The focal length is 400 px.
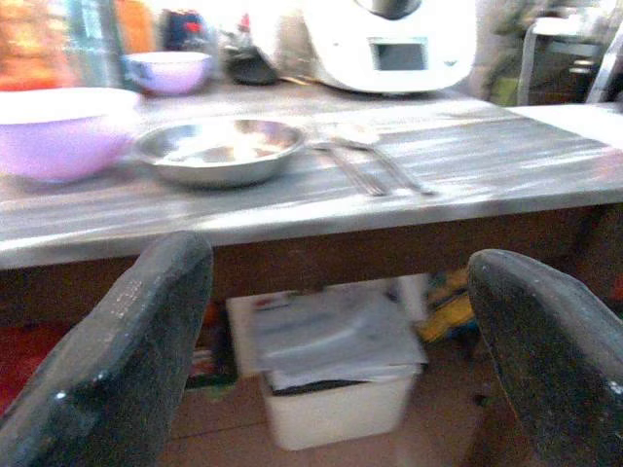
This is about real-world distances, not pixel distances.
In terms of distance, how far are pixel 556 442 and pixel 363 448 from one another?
3.095 feet

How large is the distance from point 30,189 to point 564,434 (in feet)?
1.402

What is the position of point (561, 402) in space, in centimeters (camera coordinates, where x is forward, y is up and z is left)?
(6.6, -2.9, -4.2)

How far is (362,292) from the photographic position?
0.935 m

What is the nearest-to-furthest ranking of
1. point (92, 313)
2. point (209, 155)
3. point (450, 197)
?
point (92, 313) < point (450, 197) < point (209, 155)

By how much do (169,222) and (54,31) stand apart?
389 mm

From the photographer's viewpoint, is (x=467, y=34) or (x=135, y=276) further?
(x=467, y=34)

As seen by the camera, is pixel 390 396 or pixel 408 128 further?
pixel 390 396

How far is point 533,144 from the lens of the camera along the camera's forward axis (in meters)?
0.464

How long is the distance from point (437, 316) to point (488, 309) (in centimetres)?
91.2

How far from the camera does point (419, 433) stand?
0.919 metres

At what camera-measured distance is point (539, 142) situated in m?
0.472

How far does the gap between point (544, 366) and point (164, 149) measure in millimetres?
387

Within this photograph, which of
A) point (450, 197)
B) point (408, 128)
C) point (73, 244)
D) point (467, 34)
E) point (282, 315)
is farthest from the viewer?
point (282, 315)

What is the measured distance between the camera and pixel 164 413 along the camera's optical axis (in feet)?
0.242

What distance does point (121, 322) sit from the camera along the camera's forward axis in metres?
0.063

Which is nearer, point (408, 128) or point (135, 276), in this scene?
point (135, 276)

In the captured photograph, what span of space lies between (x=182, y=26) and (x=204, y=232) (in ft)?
2.192

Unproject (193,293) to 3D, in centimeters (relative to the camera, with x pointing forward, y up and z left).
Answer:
(8.6, -1.3, 2.6)

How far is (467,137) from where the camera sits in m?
0.488

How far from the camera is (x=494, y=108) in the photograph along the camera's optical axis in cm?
63.8

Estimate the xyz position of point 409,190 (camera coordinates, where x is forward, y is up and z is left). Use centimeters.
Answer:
(35.1, 3.7, -8.5)

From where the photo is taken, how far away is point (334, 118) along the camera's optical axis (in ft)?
1.900
